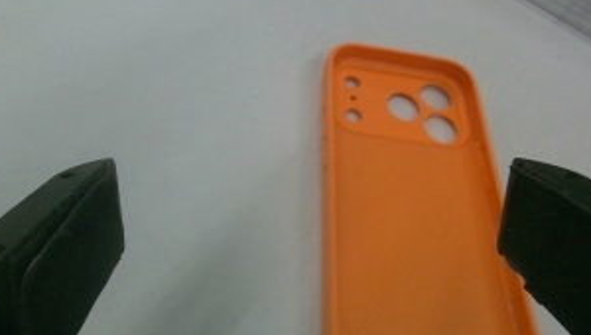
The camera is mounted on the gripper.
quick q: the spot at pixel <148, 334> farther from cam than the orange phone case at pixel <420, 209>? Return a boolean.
False
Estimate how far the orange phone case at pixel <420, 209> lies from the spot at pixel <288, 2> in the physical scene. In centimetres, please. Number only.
13.6
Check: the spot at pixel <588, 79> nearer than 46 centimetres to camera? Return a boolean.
True
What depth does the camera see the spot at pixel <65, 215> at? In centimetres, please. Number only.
7.0
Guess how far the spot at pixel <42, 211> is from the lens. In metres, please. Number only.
0.067
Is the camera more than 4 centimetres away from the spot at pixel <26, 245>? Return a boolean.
True
